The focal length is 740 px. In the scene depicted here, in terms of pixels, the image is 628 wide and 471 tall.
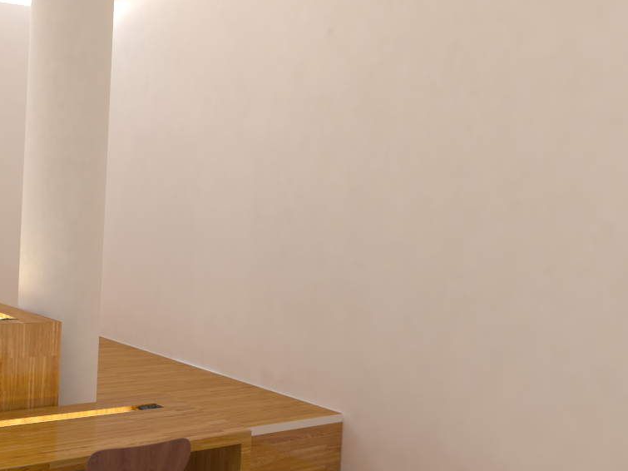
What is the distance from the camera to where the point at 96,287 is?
3.91 m

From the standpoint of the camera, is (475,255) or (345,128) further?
(345,128)

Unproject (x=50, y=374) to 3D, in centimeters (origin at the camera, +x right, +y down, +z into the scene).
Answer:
(-119, 63, 329)

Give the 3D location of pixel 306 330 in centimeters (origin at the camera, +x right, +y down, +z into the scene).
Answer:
(-5, 61, 475)

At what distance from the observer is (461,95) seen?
388 centimetres

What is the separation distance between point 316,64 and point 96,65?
4.92ft

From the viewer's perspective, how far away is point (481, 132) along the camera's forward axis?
12.4ft

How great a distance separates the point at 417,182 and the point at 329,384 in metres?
1.38

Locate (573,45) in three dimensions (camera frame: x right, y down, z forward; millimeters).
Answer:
(1176, -862, 3406)

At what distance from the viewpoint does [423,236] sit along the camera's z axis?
159 inches

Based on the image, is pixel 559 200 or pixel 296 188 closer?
pixel 559 200

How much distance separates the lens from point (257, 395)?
481 centimetres

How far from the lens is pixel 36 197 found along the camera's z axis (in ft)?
12.3

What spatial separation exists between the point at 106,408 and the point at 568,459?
210cm

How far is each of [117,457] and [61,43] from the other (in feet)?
7.45

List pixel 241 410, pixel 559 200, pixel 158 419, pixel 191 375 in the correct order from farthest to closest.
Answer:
pixel 191 375 > pixel 241 410 > pixel 559 200 > pixel 158 419

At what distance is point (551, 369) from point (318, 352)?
164 centimetres

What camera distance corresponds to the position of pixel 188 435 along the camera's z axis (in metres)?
2.92

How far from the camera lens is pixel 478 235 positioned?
148 inches

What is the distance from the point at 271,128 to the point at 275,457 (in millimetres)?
2226

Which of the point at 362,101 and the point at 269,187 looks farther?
the point at 269,187

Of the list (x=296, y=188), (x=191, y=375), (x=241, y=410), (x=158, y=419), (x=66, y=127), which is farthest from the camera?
(x=191, y=375)

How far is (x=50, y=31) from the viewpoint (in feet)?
12.3
